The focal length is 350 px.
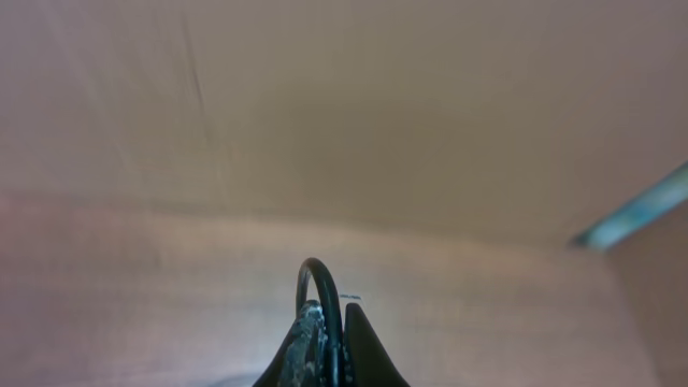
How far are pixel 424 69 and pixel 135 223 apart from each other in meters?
0.545

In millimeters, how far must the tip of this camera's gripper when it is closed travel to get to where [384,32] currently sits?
337

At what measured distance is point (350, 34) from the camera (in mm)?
366

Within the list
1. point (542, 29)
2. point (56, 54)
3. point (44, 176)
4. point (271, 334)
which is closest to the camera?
point (542, 29)

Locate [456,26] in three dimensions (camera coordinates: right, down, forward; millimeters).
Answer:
(118, -169, 353)

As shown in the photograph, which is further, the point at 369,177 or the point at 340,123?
the point at 369,177

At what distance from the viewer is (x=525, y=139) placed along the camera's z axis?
470mm

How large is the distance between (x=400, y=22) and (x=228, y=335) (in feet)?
1.587

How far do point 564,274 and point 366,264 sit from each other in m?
0.378

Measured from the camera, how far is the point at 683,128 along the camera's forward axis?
441 mm

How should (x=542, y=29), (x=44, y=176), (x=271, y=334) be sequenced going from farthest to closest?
(x=44, y=176) → (x=271, y=334) → (x=542, y=29)

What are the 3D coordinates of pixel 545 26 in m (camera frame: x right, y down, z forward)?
(0.206, -0.166, 0.347)

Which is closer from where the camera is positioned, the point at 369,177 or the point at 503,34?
the point at 503,34

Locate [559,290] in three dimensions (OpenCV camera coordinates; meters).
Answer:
(0.397, 0.180, 0.628)

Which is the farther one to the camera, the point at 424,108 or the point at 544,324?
the point at 544,324

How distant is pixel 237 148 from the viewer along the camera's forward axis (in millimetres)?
513

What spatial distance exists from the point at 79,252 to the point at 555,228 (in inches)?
32.94

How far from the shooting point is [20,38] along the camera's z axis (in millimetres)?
385

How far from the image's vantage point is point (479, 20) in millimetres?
347

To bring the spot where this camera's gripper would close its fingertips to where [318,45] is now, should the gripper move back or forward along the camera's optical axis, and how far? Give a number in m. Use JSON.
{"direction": "forward", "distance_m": 0.283}

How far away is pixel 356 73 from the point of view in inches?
15.89

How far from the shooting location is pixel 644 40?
1.161 feet

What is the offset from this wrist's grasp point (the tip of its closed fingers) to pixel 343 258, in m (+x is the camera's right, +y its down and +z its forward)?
(0.005, 0.083, 0.525)

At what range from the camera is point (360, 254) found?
62.9 cm

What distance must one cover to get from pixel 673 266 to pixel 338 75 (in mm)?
607

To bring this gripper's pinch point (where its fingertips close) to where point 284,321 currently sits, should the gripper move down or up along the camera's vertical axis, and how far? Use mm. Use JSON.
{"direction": "down", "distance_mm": 169}

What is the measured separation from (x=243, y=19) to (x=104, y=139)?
0.303m
